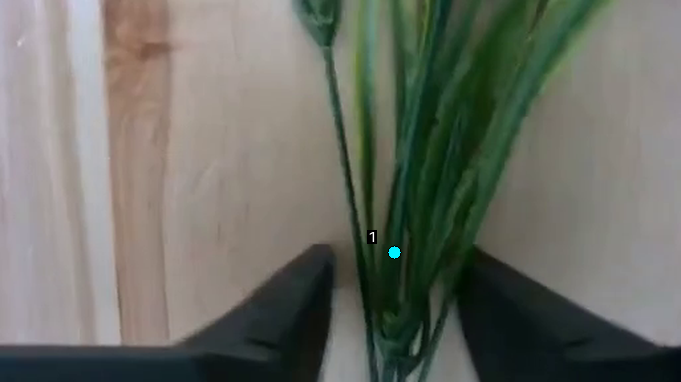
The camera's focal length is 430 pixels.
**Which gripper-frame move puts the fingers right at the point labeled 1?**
0.1 cm left, 0.5 cm up and 0.4 cm back to get there.

